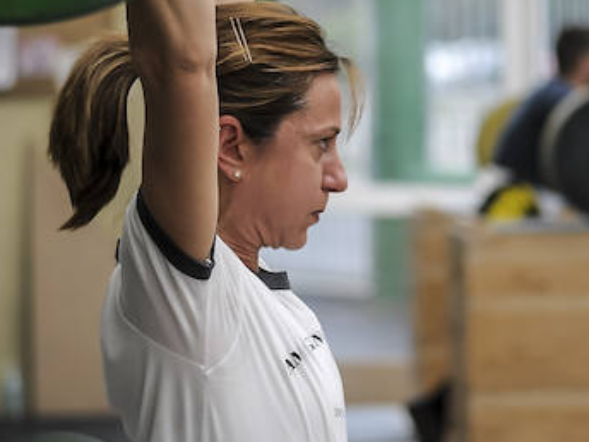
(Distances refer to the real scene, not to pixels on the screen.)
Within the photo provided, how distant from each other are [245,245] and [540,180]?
14.0 feet

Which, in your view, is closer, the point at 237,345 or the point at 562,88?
the point at 237,345

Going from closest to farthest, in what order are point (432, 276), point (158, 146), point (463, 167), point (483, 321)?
1. point (158, 146)
2. point (483, 321)
3. point (432, 276)
4. point (463, 167)

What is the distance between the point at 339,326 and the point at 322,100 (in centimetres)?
871

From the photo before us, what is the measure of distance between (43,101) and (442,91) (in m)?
2.76

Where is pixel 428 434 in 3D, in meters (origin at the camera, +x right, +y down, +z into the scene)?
(0.51, 0.81, 5.95)

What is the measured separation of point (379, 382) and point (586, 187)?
8.07 ft

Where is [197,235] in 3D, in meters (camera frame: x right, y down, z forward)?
(-0.08, 0.01, 1.39)

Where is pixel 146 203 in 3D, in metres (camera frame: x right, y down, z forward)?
(-0.13, -0.02, 1.40)

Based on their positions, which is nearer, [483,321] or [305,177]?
[305,177]

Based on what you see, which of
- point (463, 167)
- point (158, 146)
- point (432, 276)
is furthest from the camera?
point (463, 167)

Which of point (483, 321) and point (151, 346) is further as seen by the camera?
point (483, 321)

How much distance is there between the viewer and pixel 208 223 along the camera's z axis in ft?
4.55

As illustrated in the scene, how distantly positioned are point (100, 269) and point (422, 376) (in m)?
1.51

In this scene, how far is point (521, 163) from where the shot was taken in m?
5.86

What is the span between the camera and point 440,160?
9324 mm

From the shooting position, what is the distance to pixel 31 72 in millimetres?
7061

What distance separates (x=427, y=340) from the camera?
658cm

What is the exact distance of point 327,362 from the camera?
1592mm

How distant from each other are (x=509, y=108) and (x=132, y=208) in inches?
215

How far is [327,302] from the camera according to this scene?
1096cm

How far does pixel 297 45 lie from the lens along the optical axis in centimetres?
151

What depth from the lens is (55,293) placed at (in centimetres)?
705
